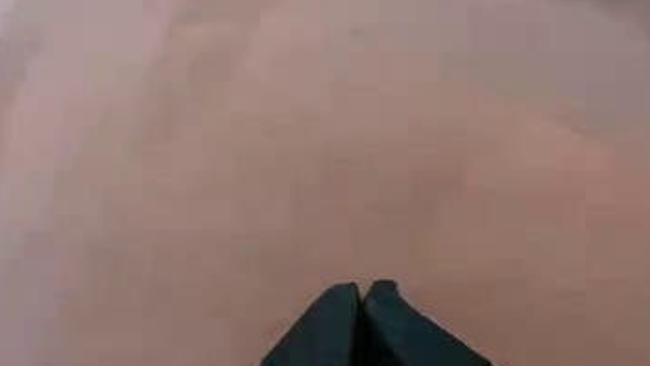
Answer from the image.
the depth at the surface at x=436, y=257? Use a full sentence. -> From the lens, the surface at x=436, y=257 is about 11.5cm away.
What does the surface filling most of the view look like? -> A blurry, plain pinkish-brown surface
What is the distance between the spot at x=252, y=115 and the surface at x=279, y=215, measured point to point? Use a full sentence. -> The real-world distance between the spot at x=252, y=115 and the surface at x=279, y=215 is approximately 2.2cm.
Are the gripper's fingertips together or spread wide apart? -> The fingertips are together, or very nearly so.
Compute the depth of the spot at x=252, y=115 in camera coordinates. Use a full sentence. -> The depth of the spot at x=252, y=115 is 12.4cm.
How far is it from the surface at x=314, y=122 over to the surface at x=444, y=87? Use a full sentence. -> Going straight from the surface at x=314, y=122 to the surface at x=444, y=87 covers 2.7cm.
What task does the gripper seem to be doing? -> It's not clear, as only the dark gripper tips and a blurry pinkish-brown surface can be seen.
